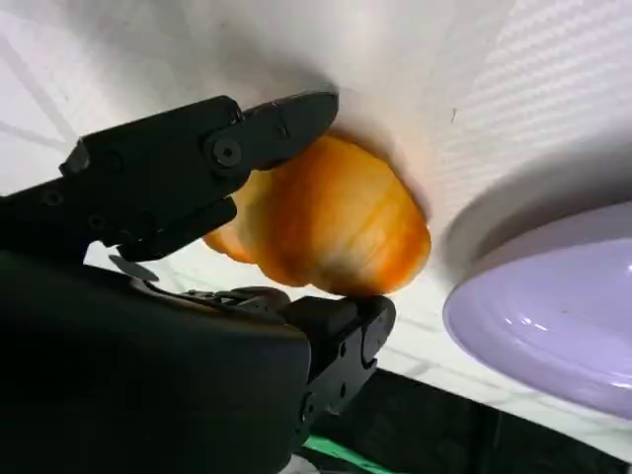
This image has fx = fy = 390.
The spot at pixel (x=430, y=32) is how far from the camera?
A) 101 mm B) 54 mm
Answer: A) 101 mm
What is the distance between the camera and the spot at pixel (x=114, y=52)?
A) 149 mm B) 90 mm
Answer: A) 149 mm
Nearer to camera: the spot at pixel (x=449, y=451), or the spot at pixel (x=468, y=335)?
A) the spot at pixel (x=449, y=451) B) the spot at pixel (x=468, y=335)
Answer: B) the spot at pixel (x=468, y=335)
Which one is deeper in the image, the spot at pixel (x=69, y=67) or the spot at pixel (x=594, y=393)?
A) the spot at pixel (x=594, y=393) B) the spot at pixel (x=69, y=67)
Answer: A) the spot at pixel (x=594, y=393)
